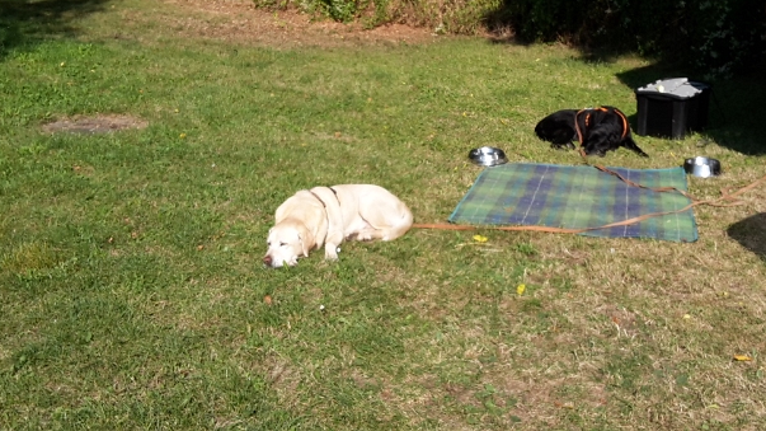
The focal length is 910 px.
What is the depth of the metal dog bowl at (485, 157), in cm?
727.0
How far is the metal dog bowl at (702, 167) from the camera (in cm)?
714.1
